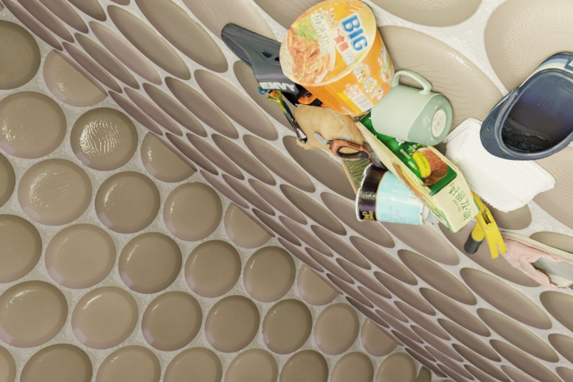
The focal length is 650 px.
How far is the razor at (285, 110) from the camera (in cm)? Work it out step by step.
Edge pixels: (261, 87), (305, 143)
True size parallel to the image plane ≈ 13.8 cm
Size in the image = √((305 − 261)² + (143 − 87)²) = 71 px
Depth = focal length × true size / size in the image = 650 × 13.8 / 71 = 126.3 cm
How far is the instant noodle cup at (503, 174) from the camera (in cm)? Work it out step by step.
Edge pixels: (447, 135), (532, 199)
True size parallel to the image plane ≈ 17.1 cm
Size in the image = √((532 − 447)² + (199 − 135)²) = 106 px
Depth = focal length × true size / size in the image = 650 × 17.1 / 106 = 104.9 cm
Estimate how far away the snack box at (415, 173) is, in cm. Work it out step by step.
Edge pixels: (368, 116), (472, 220)
True size parallel to the image plane ≈ 24.6 cm
Size in the image = √((472 − 368)² + (220 − 116)²) = 147 px
Depth = focal length × true size / size in the image = 650 × 24.6 / 147 = 108.8 cm
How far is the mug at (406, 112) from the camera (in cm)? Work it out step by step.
Edge pixels: (385, 95), (447, 135)
True size parallel to the image plane ≈ 11.5 cm
Size in the image = √((447 − 385)² + (135 − 95)²) = 74 px
Depth = focal length × true size / size in the image = 650 × 11.5 / 74 = 101.0 cm
